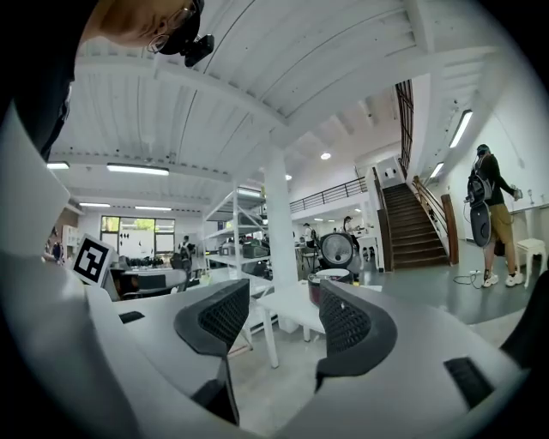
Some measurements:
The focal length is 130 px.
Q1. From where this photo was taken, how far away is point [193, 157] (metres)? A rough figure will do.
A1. about 2.1 meters

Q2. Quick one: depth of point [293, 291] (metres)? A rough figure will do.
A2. about 1.0 meters

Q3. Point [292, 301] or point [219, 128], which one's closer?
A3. point [292, 301]

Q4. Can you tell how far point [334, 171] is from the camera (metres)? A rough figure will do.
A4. about 6.3 meters

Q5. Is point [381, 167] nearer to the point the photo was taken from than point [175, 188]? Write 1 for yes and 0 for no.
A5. 0

